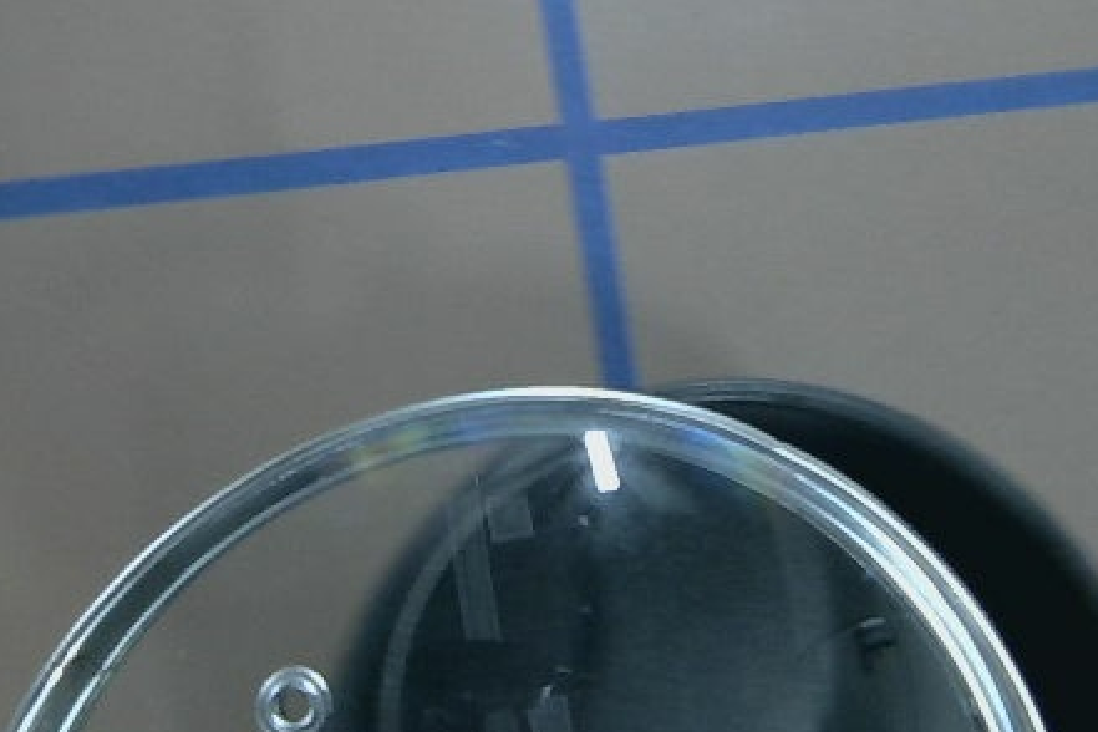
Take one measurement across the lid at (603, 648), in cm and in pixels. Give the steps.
Physical span: about 17.3 cm
Edge pixels: (61, 648), (999, 648)
Span in the image = 999 - 61 = 938 px
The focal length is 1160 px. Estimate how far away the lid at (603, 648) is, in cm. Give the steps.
Distance = focal length * physical span / span in the image = 1160 * 17.3 / 938 = 21.4 cm
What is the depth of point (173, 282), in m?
0.311
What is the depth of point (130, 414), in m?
0.306
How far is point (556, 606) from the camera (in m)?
0.232
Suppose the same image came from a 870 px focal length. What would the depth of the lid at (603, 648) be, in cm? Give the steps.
Distance = focal length * physical span / span in the image = 870 * 17.3 / 938 = 16.0 cm
